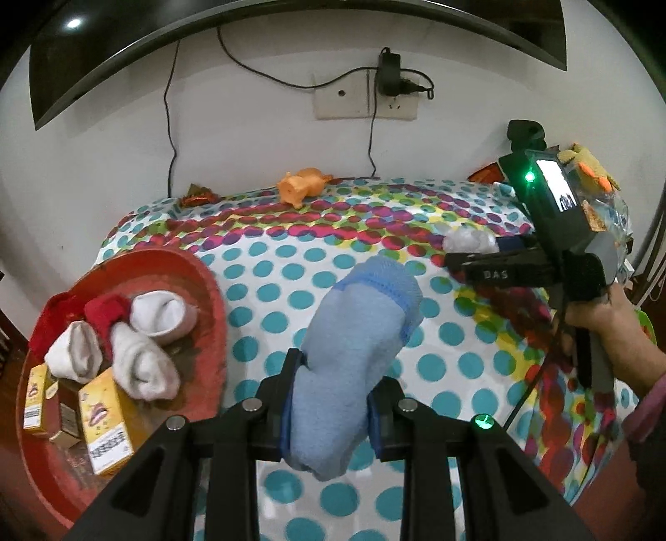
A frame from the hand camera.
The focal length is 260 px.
viewer distance to the dotted cloth located at (291,300) (meters) ... 0.24
camera-to-rolled blue sock located at (354,354) distance (meters) ... 0.09
camera range to the red tray located at (207,286) (meters) ... 0.20
camera proximity pixel (249,169) vs pixel (431,476) ... pixel (431,476)
pixel (379,465) depth from viewpoint (meters) ... 0.13
Euclidean pixel (461,150)–the dotted cloth located at (291,300) (meters) ... 0.42
